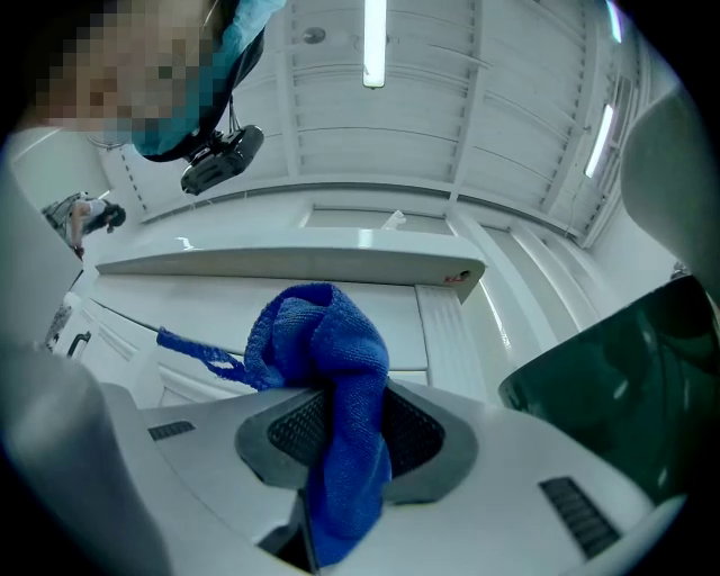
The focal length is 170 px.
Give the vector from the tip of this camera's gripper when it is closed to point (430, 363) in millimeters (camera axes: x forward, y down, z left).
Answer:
(27, 7, -66)

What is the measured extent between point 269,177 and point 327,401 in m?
2.68

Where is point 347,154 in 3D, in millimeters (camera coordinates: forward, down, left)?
(1700, -1678, 171)

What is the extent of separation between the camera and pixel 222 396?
0.10 metres

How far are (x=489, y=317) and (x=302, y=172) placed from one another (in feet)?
8.35

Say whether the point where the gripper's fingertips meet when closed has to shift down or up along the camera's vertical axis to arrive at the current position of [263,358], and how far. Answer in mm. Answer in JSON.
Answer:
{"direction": "up", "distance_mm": 18}

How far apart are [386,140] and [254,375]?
2.38 meters

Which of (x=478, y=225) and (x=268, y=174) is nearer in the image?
(x=478, y=225)

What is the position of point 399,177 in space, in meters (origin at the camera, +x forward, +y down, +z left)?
(1.779, -1.407, -0.464)

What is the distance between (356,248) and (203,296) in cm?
20.2

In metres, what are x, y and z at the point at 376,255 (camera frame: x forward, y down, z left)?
(0.169, -0.039, -0.015)

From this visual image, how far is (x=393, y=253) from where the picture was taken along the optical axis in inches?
6.54

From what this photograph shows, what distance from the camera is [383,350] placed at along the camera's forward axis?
93 millimetres

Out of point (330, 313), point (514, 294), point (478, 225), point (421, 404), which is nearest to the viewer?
point (421, 404)

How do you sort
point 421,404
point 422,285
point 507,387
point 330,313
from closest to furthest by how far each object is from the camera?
point 421,404
point 330,313
point 422,285
point 507,387

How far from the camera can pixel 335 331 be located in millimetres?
83

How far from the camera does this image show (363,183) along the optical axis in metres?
1.85

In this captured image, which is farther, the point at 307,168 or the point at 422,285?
the point at 307,168

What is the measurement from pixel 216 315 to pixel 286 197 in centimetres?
214.7

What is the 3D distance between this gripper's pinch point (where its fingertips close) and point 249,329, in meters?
0.11

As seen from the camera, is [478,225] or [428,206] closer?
[478,225]

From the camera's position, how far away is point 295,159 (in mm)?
1632

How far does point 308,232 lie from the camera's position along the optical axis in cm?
18.2

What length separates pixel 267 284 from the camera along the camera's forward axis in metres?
0.19

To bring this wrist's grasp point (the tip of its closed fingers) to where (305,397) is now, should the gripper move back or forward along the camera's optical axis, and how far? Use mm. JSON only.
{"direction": "back", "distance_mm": 37}

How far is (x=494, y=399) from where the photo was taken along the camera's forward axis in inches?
26.43

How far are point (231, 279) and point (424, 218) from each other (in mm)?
2110
